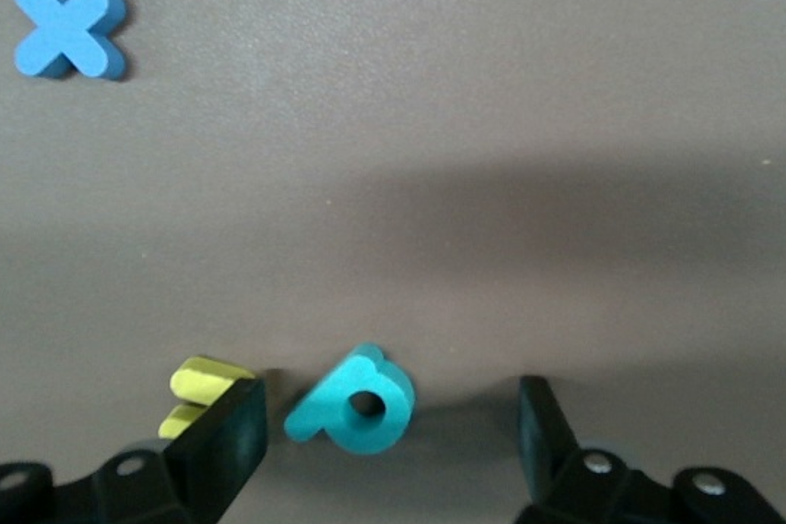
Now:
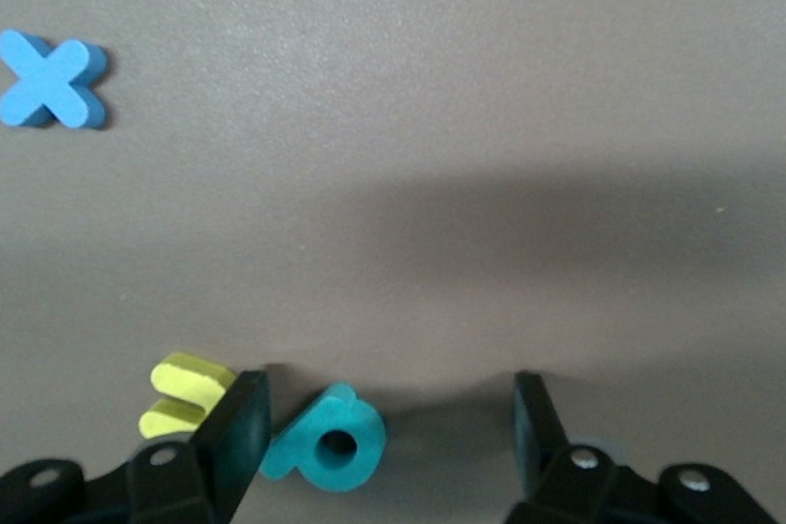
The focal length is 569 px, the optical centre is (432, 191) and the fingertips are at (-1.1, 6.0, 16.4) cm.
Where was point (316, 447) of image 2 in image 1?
[344, 407]
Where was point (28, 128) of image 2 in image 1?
[46, 78]
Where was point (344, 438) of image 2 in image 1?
[373, 400]
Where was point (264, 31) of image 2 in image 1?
out of view
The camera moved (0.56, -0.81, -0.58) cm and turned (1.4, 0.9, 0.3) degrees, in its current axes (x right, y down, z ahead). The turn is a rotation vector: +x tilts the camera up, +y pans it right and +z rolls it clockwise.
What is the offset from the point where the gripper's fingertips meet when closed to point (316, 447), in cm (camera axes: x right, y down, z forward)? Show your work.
Match in image 1: (344, 407)
Lens distortion: small
Corrected for the turn = (344, 407) rotated by (-1.4, -0.9, -0.3) degrees = (335, 424)
Parallax in y = 424 − 447 = -23 px
Pixels from centre = 424 − 191 = 233 px
Depth = (focal length × move down − pixels from centre × move ahead) ÷ parallax = (569 × (-0.81) − 233 × (-0.58)) ÷ (-23) = (-460.89 − (-135.14)) ÷ (-23) = -325.75 ÷ (-23) = 14.2 cm
Right of the camera = (x − centre x) × depth ÷ focal length = (316 − 432) × 14.2 ÷ 569 = -2.9 cm
Down from the camera = (y − centre y) × depth ÷ focal length = (447 − 191) × 14.2 ÷ 569 = 6.4 cm
From the fingertips = (right, down, depth) − fingertips = (-2.9, 6.4, 14.2) − (-1.1, 6.0, 16.4) = (-1.8, 0.4, -2.2) cm
Between the fingers? yes
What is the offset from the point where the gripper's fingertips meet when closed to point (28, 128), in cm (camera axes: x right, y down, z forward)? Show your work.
Match in image 1: (46, 78)
Lens distortion: small
Corrected for the turn = (46, 78) rotated by (-1.4, -0.9, -0.3) degrees = (34, 93)
Parallax in y = 93 − 128 = -35 px
Pixels from centre = 93 − 191 = -98 px
Depth = (focal length × move down − pixels from centre × move ahead) ÷ parallax = (569 × (-0.81) − (-98) × (-0.58)) ÷ (-35) = (-460.89 − 56.84) ÷ (-35) = -517.73 ÷ (-35) = 14.8 cm
Right of the camera ≈ -10.7 cm
Down from the camera ≈ -1.7 cm
From the fingertips = (right, down, depth) − fingertips = (-10.7, -1.7, 14.8) − (-1.1, 6.0, 16.4) = (-9.6, -7.7, -1.6) cm
Between the fingers? no
